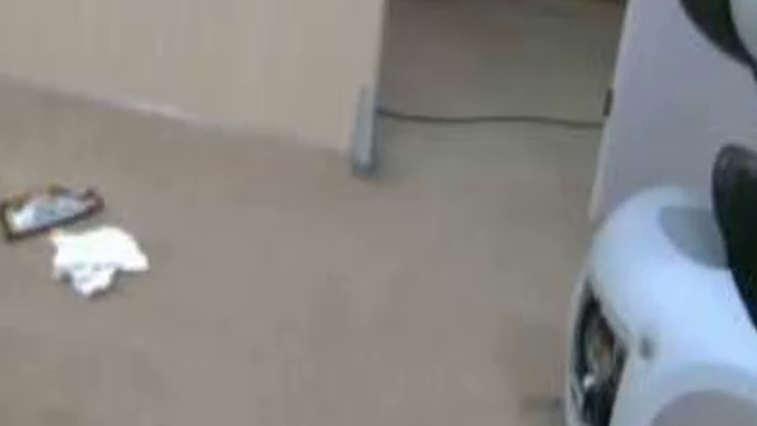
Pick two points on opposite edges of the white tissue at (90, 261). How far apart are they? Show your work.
Actual size ~ 14.0 cm
Edge pixels: (52, 265), (146, 256)
Size in pixels = sqrt((146 - 52)**2 + (265 - 256)**2) = 94 px
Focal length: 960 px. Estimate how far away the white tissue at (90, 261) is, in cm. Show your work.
Distance = focal length * actual size / size in pixels = 960 * 14.0 / 94 = 143.0 cm
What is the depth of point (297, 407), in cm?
112.5
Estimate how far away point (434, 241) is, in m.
1.63
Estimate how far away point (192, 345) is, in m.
1.20
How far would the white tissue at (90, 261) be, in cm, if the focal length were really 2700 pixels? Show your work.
Distance = focal length * actual size / size in pixels = 2700 * 14.0 / 94 = 402.1 cm
